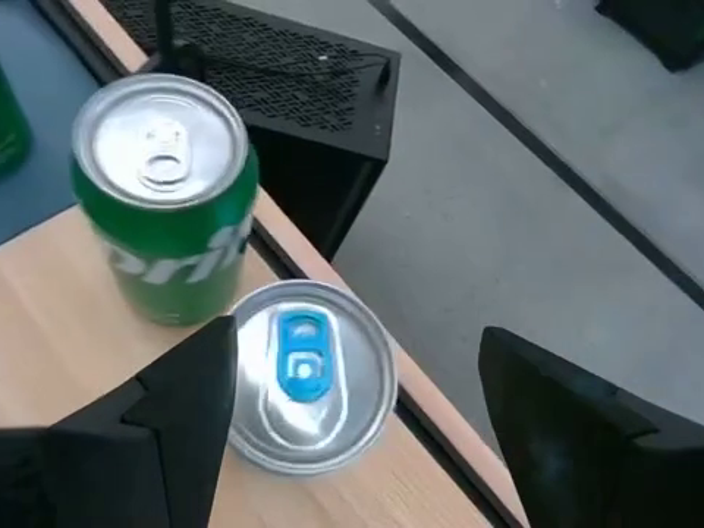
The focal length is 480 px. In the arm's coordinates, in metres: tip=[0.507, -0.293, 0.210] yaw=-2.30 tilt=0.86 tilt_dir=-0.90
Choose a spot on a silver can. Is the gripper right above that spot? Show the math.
Silver can: pixel (294, 434)
Going straight down, the gripper lands at: (287, 440)
Offset right in the picture ≈ -0.014 m
Offset up in the picture ≈ -0.016 m
Picture right, in the arm's axes = (cos(yaw), sin(yaw)) = (cos(-2.30), sin(-2.30)) = (-0.666, -0.746)
Picture up, in the arm's axes = (-sin(yaw), cos(yaw)) = (0.746, -0.666)
Move = offset right · picture right + offset up · picture up = -0.014 · (-0.666, -0.746) + (-0.016) · (0.746, -0.666) = (-0.003, 0.021) m
Goal = tip + move = (0.507, -0.293) + (-0.003, 0.021) = (0.504, -0.272) m
Distance to move = √((-0.003)² + 0.021²) = 0.021 m
Lined up (within 0.02 m)? 0.021 ≥ 0.02, so no
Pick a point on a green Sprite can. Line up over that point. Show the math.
Green Sprite can: pixel (163, 170)
Going straight down, the gripper lands at: (287, 440)
Offset right in the picture ≈ -0.057 m
Offset up in the picture ≈ 0.063 m
Picture right, in the arm's axes = (cos(yaw), sin(yaw)) = (cos(-2.30), sin(-2.30)) = (-0.666, -0.746)
Picture up, in the arm's axes = (-sin(yaw), cos(yaw)) = (0.746, -0.666)
Move = offset right · picture right + offset up · picture up = -0.057 · (-0.666, -0.746) + 0.063 · (0.746, -0.666) = (0.085, 0.001) m
Goal = tip + move = (0.507, -0.293) + (0.085, 0.001) = (0.592, -0.292) m
Distance to move = √(0.085² + 0.001²) = 0.085 m
Already lined up (within 0.02 m)? 0.085 ≥ 0.02, so no
